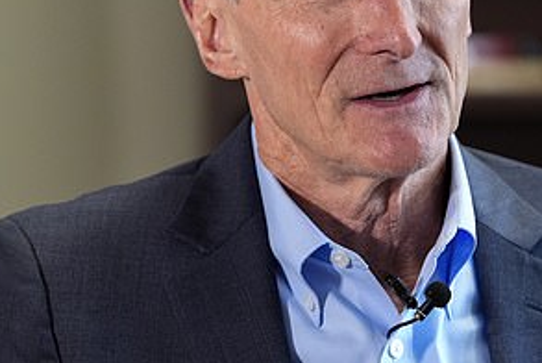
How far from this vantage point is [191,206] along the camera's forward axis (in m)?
3.41

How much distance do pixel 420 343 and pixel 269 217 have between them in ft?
0.82

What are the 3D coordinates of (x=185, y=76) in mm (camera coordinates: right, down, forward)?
(-164, -201, 6210)

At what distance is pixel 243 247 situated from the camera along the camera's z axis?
3.28 metres

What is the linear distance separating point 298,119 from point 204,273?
0.67ft

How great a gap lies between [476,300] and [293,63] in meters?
0.35

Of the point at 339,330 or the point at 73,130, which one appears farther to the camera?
the point at 73,130

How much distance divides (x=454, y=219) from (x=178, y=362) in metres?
0.33

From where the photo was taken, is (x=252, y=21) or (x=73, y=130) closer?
(x=252, y=21)

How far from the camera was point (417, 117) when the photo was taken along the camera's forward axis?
3033 millimetres

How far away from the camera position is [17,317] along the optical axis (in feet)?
10.5

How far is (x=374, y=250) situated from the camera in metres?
3.31

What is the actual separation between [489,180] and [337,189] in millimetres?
299

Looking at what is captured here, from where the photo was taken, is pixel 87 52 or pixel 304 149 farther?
pixel 87 52

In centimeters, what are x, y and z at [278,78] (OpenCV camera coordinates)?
(1, -10, 318)

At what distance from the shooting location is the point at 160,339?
3185mm

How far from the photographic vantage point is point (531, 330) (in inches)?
128

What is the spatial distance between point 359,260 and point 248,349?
0.16 metres

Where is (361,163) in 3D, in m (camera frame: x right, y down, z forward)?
(0.09, -0.02, 3.07)

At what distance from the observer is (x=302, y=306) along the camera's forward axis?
3233 mm

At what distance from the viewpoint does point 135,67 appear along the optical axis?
6201 mm
